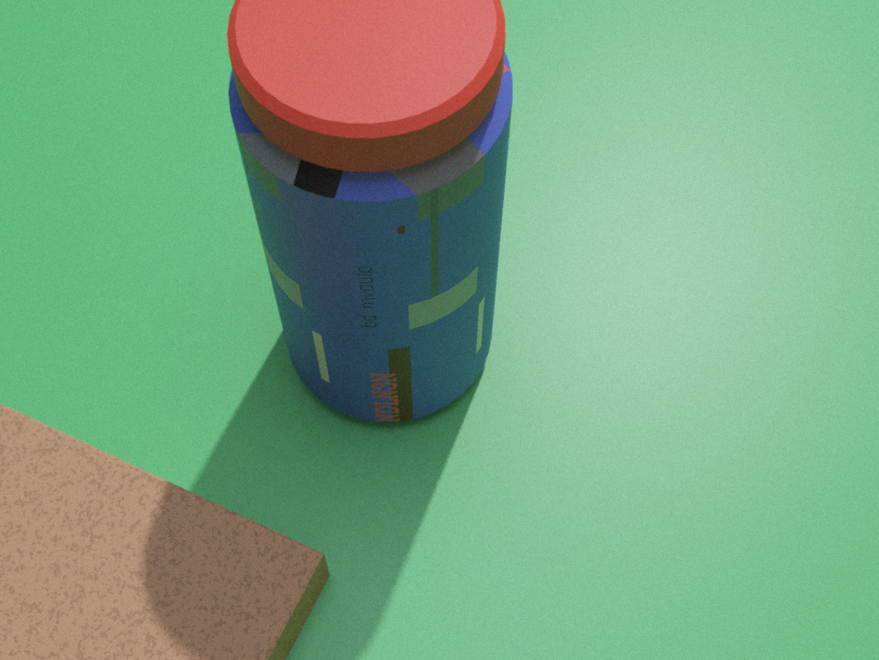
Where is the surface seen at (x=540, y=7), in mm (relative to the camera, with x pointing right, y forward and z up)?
(37, 425, 117)

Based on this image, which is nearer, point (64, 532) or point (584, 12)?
point (64, 532)

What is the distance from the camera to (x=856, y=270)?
1.223 ft

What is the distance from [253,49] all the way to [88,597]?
0.15 m

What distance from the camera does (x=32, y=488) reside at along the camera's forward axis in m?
0.32

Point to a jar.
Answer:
(376, 188)

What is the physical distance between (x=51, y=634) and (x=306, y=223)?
0.421 ft

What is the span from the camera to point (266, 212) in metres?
0.27

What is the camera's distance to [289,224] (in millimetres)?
260

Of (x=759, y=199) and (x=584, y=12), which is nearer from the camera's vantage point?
(x=759, y=199)

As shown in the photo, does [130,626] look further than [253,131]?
Yes

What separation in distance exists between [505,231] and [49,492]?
6.32 inches

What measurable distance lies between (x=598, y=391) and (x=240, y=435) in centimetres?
10.7

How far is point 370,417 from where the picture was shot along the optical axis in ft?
1.11

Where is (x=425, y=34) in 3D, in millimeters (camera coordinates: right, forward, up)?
(-3, 238, 60)

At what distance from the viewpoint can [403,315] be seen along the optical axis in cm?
28.7

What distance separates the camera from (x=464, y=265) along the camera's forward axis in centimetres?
28.0

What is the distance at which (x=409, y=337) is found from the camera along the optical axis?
0.30 metres
